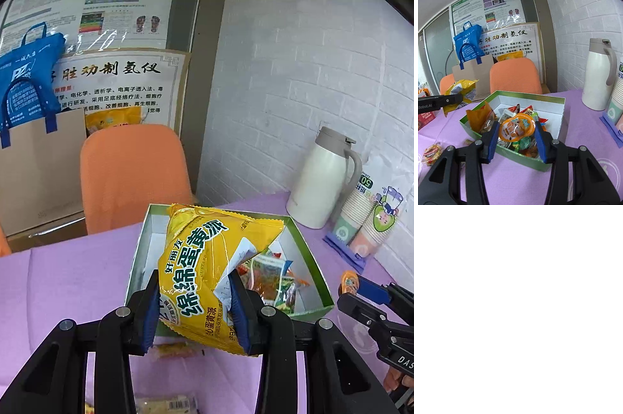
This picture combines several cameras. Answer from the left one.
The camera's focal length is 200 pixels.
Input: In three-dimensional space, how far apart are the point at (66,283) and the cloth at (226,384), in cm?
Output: about 27.9cm
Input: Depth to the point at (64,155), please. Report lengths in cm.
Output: about 50.1cm
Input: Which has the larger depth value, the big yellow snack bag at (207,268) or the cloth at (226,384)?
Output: the cloth
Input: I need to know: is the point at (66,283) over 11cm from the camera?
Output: yes
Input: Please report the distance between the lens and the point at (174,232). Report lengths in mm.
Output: about 123mm
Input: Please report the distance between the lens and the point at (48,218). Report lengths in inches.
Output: about 21.1in
